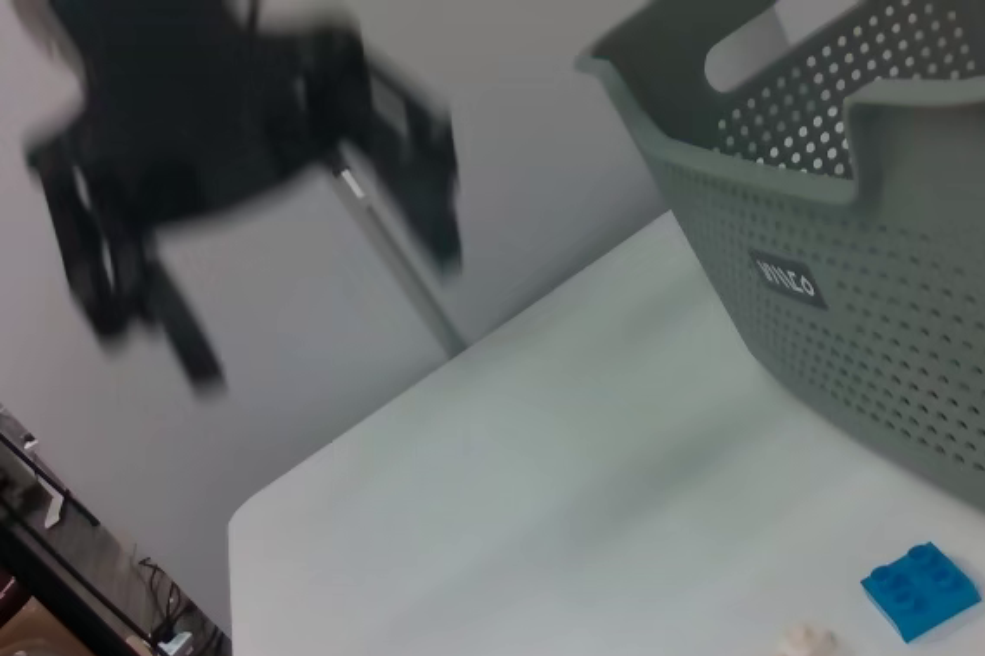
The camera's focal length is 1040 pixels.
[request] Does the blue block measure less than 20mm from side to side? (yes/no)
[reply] no
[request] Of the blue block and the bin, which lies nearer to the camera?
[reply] the bin
